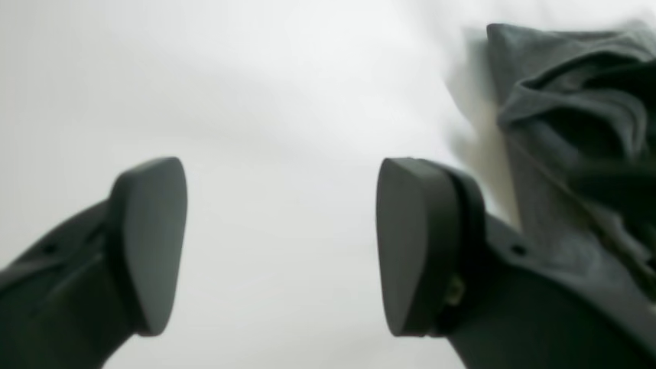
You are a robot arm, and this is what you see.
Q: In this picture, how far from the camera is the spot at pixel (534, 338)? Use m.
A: 0.069 m
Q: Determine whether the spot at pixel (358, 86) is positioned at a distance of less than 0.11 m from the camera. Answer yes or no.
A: no
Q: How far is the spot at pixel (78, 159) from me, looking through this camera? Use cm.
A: 18.4 cm
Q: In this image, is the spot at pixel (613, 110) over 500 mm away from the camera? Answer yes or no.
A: no
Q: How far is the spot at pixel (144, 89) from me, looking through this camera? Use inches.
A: 8.1 in
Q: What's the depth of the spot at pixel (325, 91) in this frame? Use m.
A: 0.247 m
